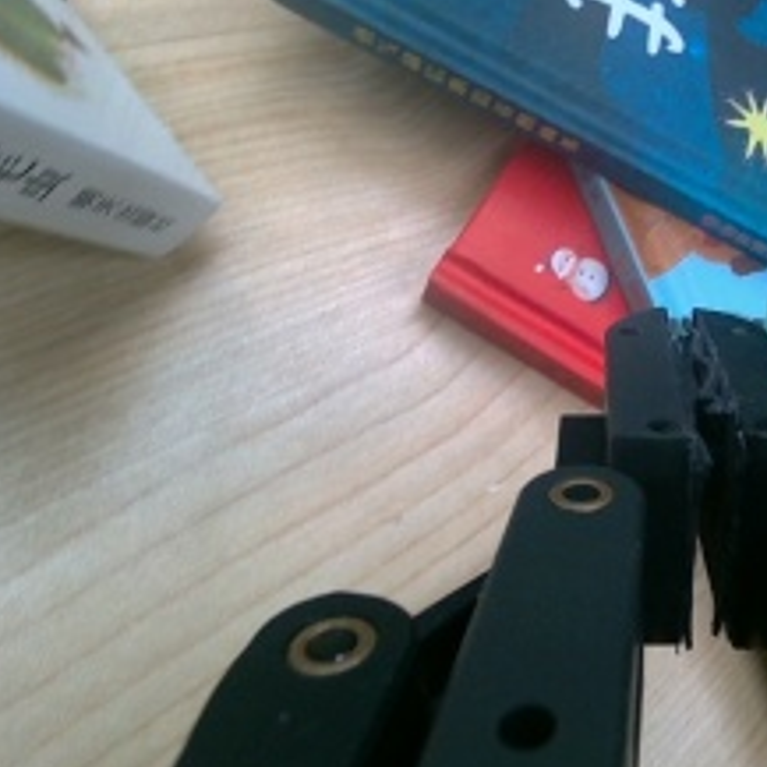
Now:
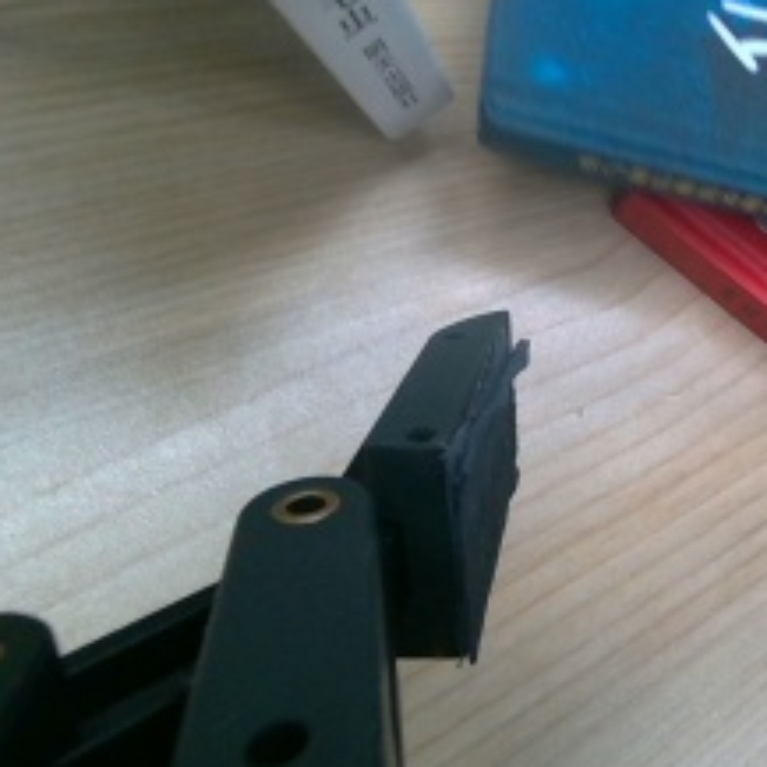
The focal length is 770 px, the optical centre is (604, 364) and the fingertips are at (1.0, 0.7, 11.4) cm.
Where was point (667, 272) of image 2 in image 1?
[484, 351]
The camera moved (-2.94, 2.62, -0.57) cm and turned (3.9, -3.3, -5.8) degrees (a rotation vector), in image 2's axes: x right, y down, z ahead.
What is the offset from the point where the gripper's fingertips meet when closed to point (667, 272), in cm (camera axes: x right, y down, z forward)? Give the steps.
Same point in image 1: (484, 351)
Lens distortion: small
Corrected for the turn = (484, 351) rotated by (-3.9, 3.3, 5.8) degrees = (528, 394)
Shift in x = 528 - 667 = -139 px
Pixels from centre = 528 - 604 = -76 px
Depth = (focal length * move right - pixels from centre * move ahead) / shift = (770 * (-2.94) - (-76) * (-0.57)) / (-139) = (-2263.8 - 43.32) / (-139) = -2307.12 / (-139) = 16.6 cm
Right of the camera = (x - centre x) * depth / focal length = (667 - 604) * 16.6 / 770 = 1.4 cm
Down from the camera = (y - centre y) * depth / focal length = (272 - 364) * 16.6 / 770 = -2.0 cm
From the fingertips = (right, down, depth) - fingertips = (1.4, -2.0, 16.6) - (1.0, 0.7, 11.4) = (0.4, -2.7, 5.2) cm
Between the fingers? no
